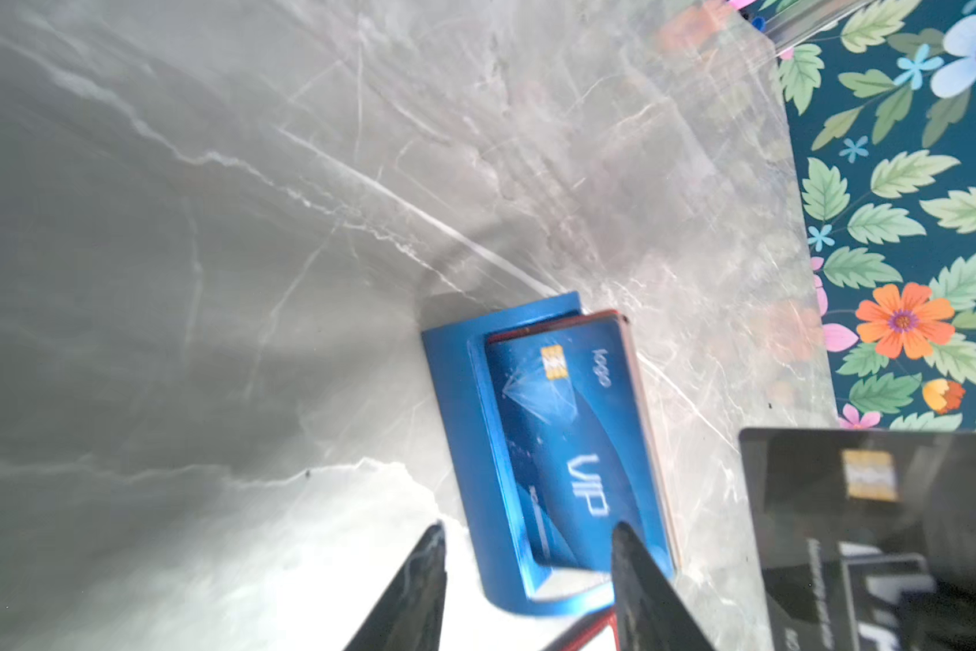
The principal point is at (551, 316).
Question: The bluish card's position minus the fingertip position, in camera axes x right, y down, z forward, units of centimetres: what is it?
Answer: [0.8, -3.5, 3.4]

